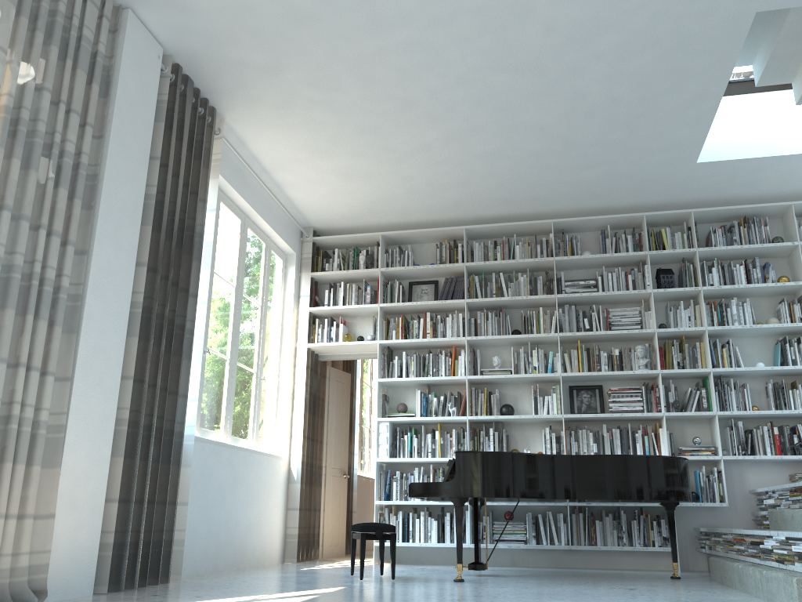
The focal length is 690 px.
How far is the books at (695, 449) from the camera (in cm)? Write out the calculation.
Edges: (678, 449), (716, 448)
Real span ≈ 31.8 cm
Span in pixels = √((716 - 678)² + (449 - 448)²) = 38 px
Depth = focal length × real span / span in pixels = 690 × 31.8 / 38 = 577.4 cm
